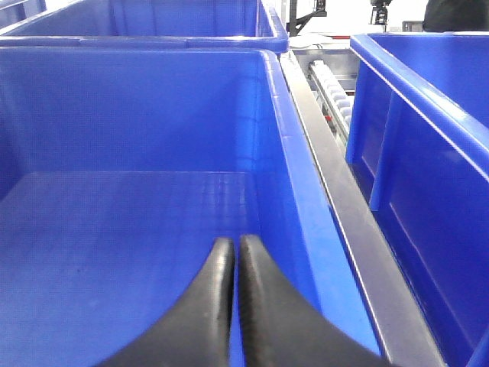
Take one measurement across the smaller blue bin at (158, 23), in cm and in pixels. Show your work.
True span ≈ 34.9 cm
Edges: (31, 19), (283, 27)
Apparent span = √((283 − 31)² + (27 − 19)²) = 252 px
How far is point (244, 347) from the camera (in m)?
0.097
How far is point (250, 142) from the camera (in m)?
0.464
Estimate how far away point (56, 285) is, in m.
0.333
